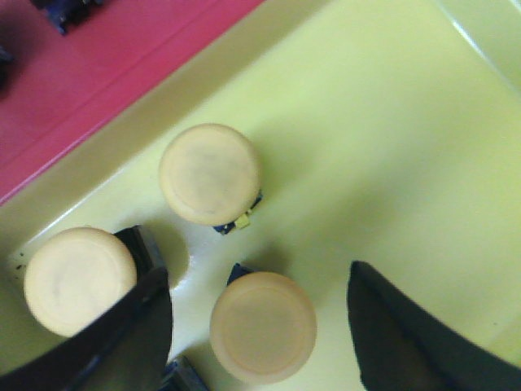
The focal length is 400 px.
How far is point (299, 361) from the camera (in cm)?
14.1
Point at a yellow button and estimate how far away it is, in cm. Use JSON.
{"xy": [263, 327], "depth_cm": 14.2}
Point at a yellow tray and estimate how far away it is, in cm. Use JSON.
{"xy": [384, 129], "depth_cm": 22.8}
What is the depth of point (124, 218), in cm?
21.8
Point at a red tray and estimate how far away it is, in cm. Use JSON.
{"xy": [71, 83], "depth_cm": 22.7}
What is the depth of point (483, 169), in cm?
22.6
